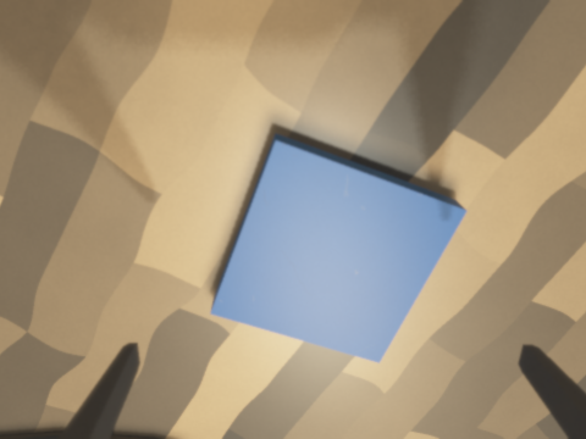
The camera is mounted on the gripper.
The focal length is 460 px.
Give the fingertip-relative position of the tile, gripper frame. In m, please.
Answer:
0.004m to the right, then 0.004m up, then 0.038m forward
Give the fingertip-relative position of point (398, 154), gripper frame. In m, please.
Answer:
0.021m to the right, then 0.028m up, then 0.046m forward
